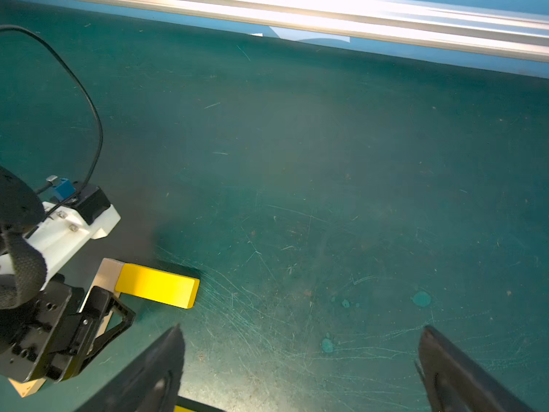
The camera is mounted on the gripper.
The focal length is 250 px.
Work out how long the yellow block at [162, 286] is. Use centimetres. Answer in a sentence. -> The physical length of the yellow block at [162, 286] comes to roughly 9.5 centimetres.
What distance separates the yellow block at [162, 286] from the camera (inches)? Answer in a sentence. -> The yellow block at [162, 286] sits 11.2 inches from the camera.
